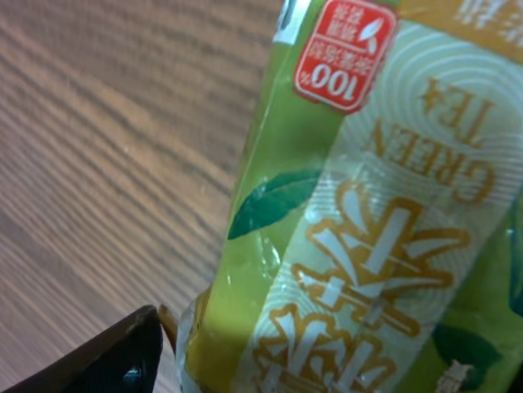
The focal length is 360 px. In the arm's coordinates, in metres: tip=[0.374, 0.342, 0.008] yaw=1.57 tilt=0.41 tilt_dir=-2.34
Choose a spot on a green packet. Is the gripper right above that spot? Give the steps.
Green packet: pixel (452, 258)
Going straight down, the gripper lands at: (291, 326)
Error right in the picture ≈ 0.034 m
Error up in the picture ≈ 0.031 m
Picture right, in the arm's axes = (cos(yaw), sin(yaw)) = (cos(1.57), sin(1.57)) = (0.001, 1.000)
Picture up, in the arm's axes = (-sin(yaw), cos(yaw)) = (-1.000, 0.001)
Move = error right × picture right + error up × picture up = 0.034 × (0.001, 1.000) + 0.031 × (-1.000, 0.001) = (-0.031, 0.034) m
Goal = tip + move = (0.374, 0.342) + (-0.031, 0.034) = (0.343, 0.376) m
Length of the move = √((-0.031)² + 0.034²) = 0.046 m
Lined up (within 0.02 m)? 0.046 ≥ 0.02, so no
